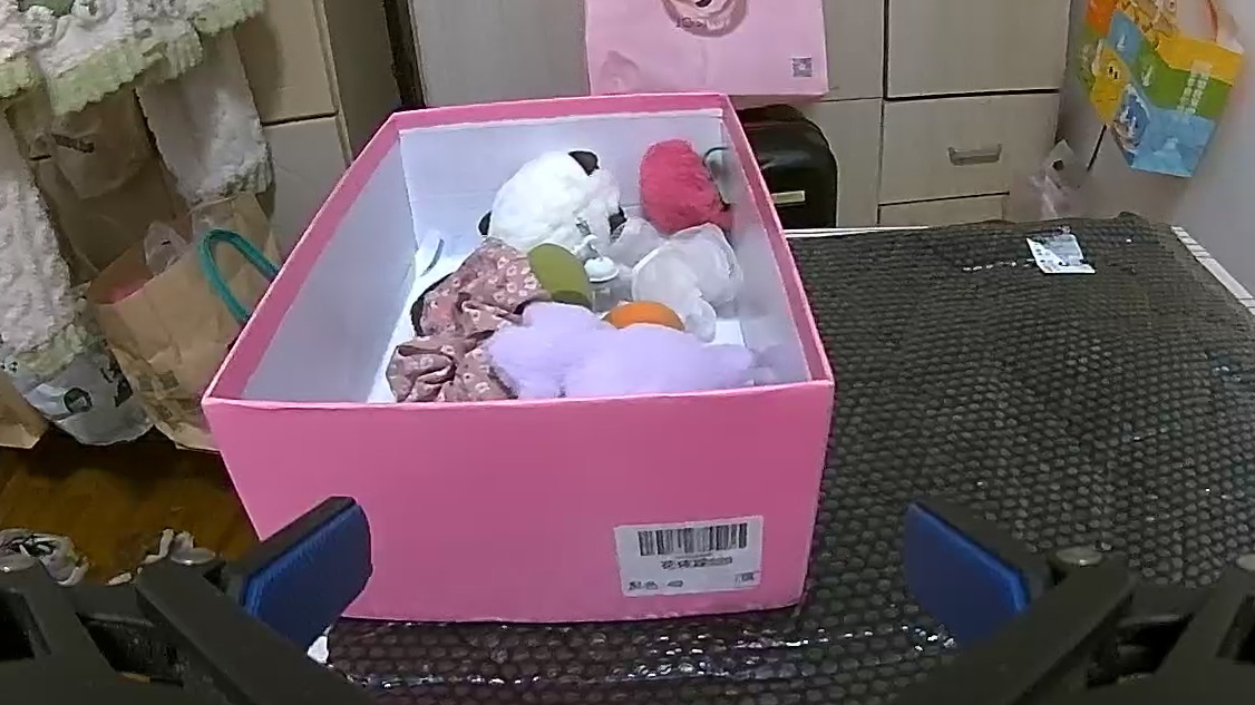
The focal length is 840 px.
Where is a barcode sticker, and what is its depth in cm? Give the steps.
Pixel: (690, 555)
Edge pixels: (617, 563), (763, 553)
Size in the image = sqrt((763 - 617)^2 + (563 - 553)^2) = 146 px
Real size: about 5.1 cm
Distance from the camera = focal length * real size / size in the image = 840 * 5.1 / 146 = 29.3 cm
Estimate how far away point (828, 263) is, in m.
0.53
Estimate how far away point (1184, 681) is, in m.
0.06
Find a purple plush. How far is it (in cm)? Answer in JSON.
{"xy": [618, 360], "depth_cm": 34.9}
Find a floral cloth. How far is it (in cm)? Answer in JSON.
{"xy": [467, 315], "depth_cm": 38.7}
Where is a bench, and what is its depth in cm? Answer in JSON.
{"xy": [1063, 382], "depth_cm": 39.8}
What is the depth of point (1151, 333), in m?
0.43
